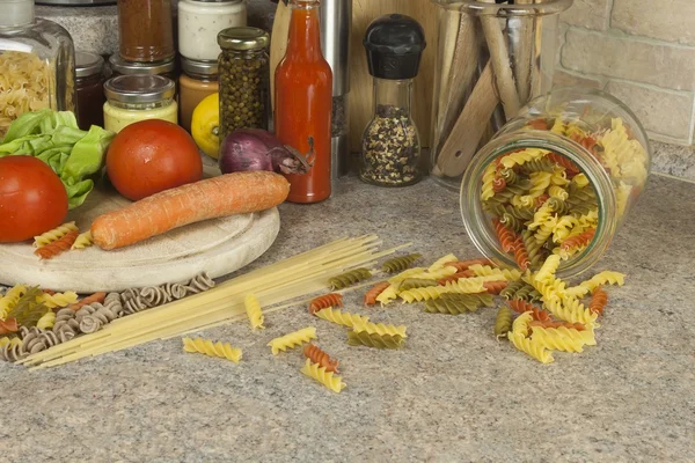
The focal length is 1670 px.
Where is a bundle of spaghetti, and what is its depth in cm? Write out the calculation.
Pixel: (224, 301)
Opposite edges: (26, 364), (404, 245)
Apparent size = √((404 - 26)² + (364 - 245)²) = 396 px
Real size ≈ 26.0 cm
Distance from the camera = focal length × real size / apparent size = 1670 × 26.0 / 396 = 109.6 cm
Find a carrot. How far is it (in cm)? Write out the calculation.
Pixel: (189, 206)
Opposite edges: (92, 234), (286, 181)
Apparent size = √((286 - 92)² + (234 - 181)²) = 201 px
Real size ≈ 13.7 cm
Distance from the camera = focal length × real size / apparent size = 1670 × 13.7 / 201 = 113.8 cm
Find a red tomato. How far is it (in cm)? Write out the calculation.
Pixel: (152, 159)
Opposite edges: (107, 166), (197, 152)
Apparent size = √((197 - 107)² + (166 - 152)²) = 91 px
Real size ≈ 6.4 cm
Distance from the camera = focal length × real size / apparent size = 1670 × 6.4 / 91 = 117.5 cm
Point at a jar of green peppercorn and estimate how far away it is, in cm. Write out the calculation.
Pixel: (243, 79)
Opposite edges: (243, 127), (244, 27)
Apparent size = √((244 - 243)² + (127 - 27)²) = 100 px
Real size ≈ 7.6 cm
Distance from the camera = focal length × real size / apparent size = 1670 × 7.6 / 100 = 126.9 cm
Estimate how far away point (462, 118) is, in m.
1.242
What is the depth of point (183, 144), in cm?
116.9
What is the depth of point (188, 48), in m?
1.330
